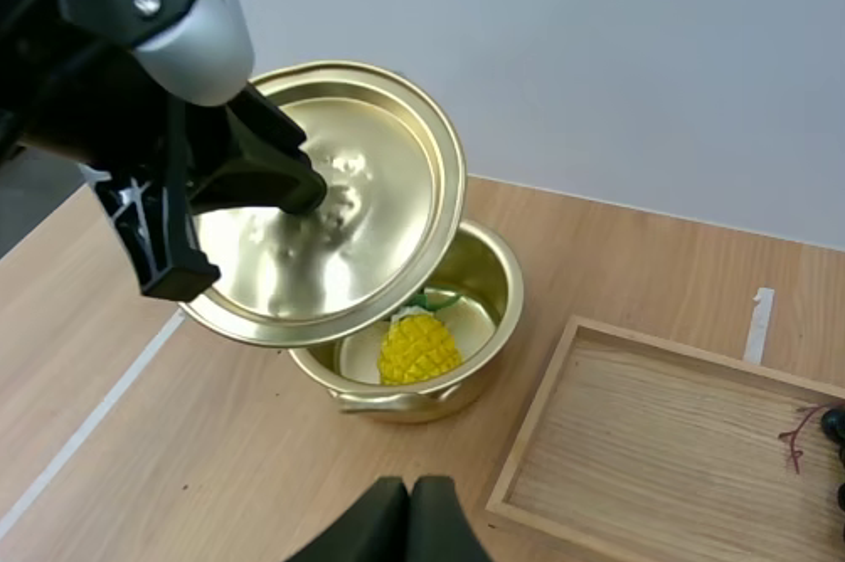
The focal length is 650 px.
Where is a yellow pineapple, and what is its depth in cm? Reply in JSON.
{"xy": [418, 347], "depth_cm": 43.0}
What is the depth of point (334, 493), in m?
0.44
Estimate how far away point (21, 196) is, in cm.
187.8
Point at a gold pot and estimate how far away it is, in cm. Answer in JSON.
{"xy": [478, 296], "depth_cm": 50.8}
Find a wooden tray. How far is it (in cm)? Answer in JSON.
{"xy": [684, 475], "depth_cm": 41.1}
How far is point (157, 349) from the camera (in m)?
0.53
